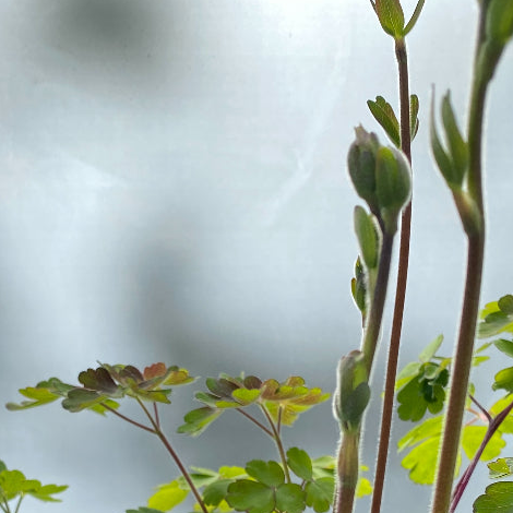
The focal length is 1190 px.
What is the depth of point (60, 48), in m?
0.539
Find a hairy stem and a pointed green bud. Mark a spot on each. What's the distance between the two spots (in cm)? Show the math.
Hairy stem: at (393, 347), depth ≈ 34.5 cm
Pointed green bud: at (380, 178), depth ≈ 25.1 cm
Difference across the image ≈ 3.8 cm
Depth difference = 34.5 - 25.1 = 9.4 cm
Distance = sqrt(difference across the image^2 + depth difference^2) = sqrt(3.8^2 + 9.4^2) = 10.1 cm
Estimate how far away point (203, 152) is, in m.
0.562
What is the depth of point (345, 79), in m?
0.546
